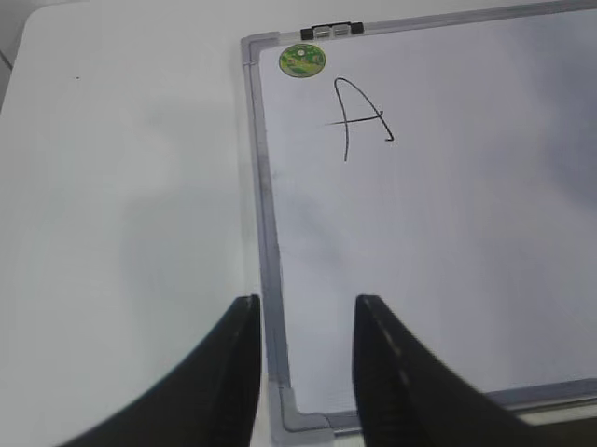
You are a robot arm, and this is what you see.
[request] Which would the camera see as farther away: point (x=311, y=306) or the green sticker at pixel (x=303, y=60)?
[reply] The green sticker at pixel (x=303, y=60)
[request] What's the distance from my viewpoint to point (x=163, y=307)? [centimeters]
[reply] 41.2 cm
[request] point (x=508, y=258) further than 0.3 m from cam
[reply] Yes
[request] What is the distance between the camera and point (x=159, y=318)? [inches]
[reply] 16.0 in
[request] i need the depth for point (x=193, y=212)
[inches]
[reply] 18.0 in
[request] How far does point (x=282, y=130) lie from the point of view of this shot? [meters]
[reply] 0.504 m
